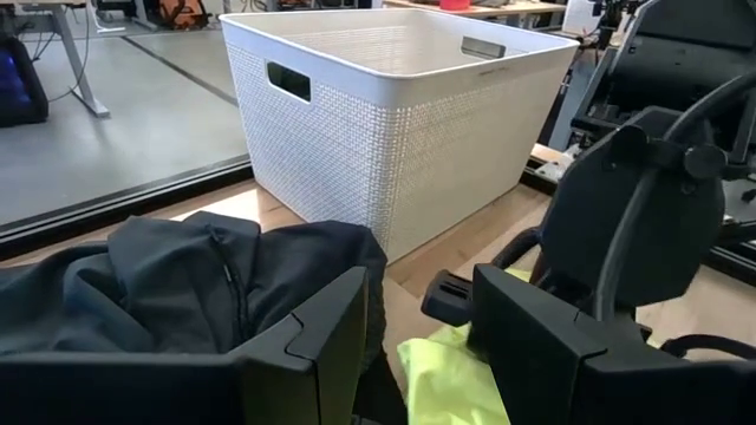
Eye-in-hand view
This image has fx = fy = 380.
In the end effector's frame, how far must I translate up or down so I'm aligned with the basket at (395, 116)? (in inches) Up by 1.0 inches.
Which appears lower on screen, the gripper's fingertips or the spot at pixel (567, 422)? The spot at pixel (567, 422).
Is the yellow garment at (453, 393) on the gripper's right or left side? Right.
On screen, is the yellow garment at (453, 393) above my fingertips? No.
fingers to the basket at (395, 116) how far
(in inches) Roughly 9.0 inches.
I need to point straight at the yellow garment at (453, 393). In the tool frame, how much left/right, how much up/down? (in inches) Right by 1.0 inches and down by 3.7 inches.
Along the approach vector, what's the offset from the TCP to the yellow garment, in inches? Roughly 2.1 inches.
